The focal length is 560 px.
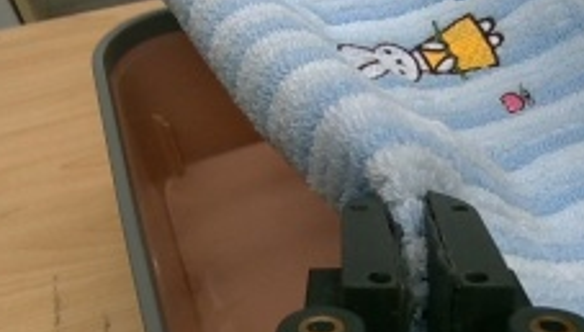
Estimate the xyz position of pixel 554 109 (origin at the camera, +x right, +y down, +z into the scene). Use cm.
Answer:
(8.3, -1.8, 17.0)

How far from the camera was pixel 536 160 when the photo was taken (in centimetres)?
16.5

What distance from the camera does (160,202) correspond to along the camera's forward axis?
29.2cm

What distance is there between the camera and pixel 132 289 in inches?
10.51

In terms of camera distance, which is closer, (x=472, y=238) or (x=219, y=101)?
(x=472, y=238)

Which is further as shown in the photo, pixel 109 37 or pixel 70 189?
pixel 70 189

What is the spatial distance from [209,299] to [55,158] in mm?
147

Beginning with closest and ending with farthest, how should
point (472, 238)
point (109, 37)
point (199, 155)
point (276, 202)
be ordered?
point (472, 238), point (109, 37), point (276, 202), point (199, 155)

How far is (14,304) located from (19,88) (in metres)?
0.183

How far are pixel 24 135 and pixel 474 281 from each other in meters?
0.340

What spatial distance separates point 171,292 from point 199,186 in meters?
0.123

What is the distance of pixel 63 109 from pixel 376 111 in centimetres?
30.0

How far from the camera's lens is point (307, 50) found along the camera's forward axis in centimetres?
14.6

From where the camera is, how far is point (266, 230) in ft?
0.936

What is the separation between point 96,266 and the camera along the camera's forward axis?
27.9 centimetres

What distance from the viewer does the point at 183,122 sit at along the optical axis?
0.310m

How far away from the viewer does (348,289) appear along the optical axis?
3.03 inches

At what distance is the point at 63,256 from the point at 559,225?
23.3cm

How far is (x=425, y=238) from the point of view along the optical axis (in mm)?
103

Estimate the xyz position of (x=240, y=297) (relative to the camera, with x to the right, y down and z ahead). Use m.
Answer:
(-0.023, 0.060, 0.256)

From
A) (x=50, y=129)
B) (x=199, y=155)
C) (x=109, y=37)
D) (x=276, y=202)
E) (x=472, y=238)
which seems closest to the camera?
(x=472, y=238)

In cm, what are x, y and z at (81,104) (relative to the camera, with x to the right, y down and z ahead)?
(-13.5, -3.9, 38.0)

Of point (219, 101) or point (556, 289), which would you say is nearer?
point (556, 289)
